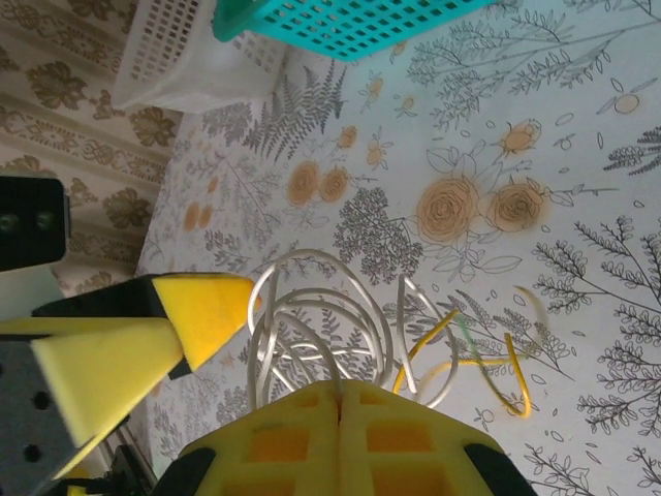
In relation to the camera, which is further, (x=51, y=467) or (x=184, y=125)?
(x=184, y=125)

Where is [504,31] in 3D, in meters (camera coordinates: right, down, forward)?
(0.102, -0.128, 0.237)

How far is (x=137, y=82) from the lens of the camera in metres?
0.514

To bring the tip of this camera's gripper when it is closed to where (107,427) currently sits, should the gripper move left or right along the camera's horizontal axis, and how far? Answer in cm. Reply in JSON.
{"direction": "left", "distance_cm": 6.9}

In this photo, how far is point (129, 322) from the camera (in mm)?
135

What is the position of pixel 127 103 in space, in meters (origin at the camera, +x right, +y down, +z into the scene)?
(-0.228, -0.159, 0.442)

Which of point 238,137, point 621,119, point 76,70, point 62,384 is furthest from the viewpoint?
point 76,70

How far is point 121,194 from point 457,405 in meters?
0.619

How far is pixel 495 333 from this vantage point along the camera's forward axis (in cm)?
20.0

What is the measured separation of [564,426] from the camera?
0.557 ft

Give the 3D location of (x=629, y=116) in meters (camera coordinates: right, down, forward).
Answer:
(0.133, -0.059, 0.180)

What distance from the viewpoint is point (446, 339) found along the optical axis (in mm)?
218

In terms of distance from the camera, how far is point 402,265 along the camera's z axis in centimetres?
25.2

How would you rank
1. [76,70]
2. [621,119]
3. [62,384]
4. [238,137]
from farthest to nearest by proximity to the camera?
1. [76,70]
2. [238,137]
3. [621,119]
4. [62,384]

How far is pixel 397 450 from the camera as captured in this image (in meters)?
0.072

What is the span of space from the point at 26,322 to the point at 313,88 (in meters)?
0.303

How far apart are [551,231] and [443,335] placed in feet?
0.250

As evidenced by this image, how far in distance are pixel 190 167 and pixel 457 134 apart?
1.323 ft

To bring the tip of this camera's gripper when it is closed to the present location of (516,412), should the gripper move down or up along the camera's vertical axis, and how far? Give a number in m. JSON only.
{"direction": "down", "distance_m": 0.040}

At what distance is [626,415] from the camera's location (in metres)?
0.156

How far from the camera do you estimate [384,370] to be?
0.130 metres

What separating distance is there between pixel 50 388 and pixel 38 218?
0.104 meters

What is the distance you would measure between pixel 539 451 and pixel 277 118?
1.149 feet

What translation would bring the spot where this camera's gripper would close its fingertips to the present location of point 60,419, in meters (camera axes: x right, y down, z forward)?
(-0.081, 0.014, 0.023)

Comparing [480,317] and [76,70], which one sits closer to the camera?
[480,317]

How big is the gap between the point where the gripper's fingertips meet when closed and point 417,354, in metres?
0.145
